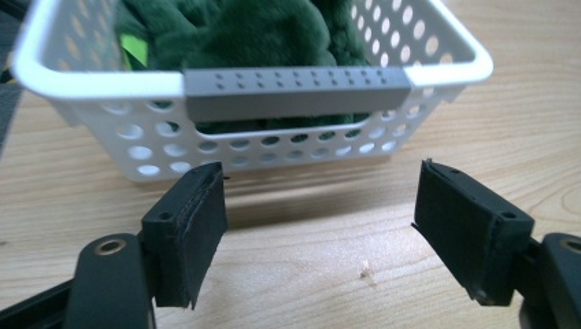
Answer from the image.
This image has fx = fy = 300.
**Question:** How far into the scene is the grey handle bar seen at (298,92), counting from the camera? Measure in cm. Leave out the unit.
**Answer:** 9.9

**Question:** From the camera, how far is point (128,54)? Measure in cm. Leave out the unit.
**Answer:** 15.9

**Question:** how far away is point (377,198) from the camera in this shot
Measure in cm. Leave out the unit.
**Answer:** 16.9

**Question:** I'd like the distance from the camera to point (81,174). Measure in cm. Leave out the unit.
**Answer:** 15.1

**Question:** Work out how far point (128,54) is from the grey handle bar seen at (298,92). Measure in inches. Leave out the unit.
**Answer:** 4.5

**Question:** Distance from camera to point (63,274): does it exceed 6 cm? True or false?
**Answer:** true

